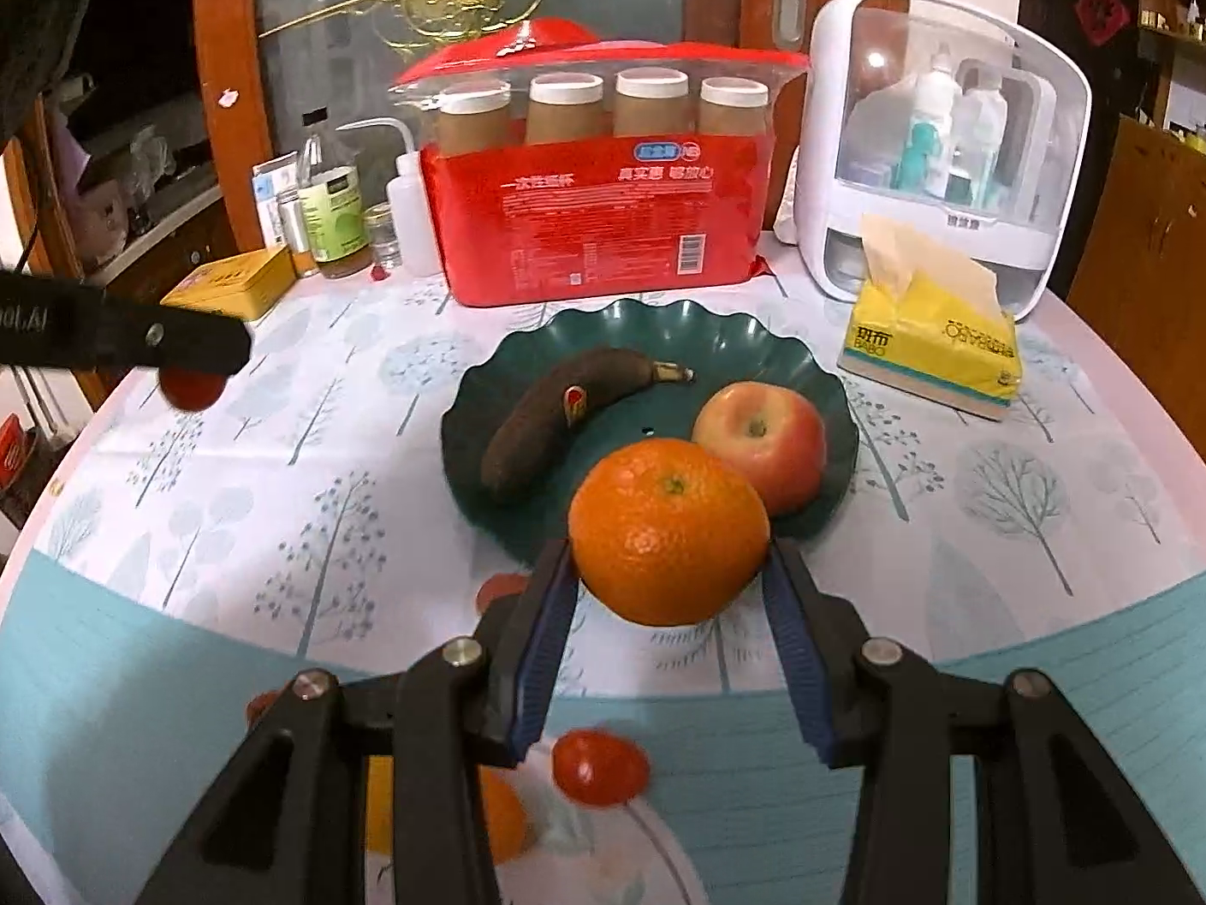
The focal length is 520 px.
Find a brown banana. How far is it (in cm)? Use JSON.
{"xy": [566, 417], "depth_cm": 29.5}
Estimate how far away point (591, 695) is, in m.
0.20
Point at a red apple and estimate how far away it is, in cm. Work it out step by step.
Location: (763, 443)
Endpoints: (719, 390), (820, 486)
Apparent size = √((820 - 719)² + (486 - 390)²) = 139 px
Actual size ≈ 6.8 cm
Distance = focal length × actual size / apparent size = 520 × 6.8 / 139 = 25.4 cm
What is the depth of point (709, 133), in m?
0.37
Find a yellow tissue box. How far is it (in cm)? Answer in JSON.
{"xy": [934, 340], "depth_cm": 33.0}
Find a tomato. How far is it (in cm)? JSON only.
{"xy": [600, 768], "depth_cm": 15.5}
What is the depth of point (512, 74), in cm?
31.8
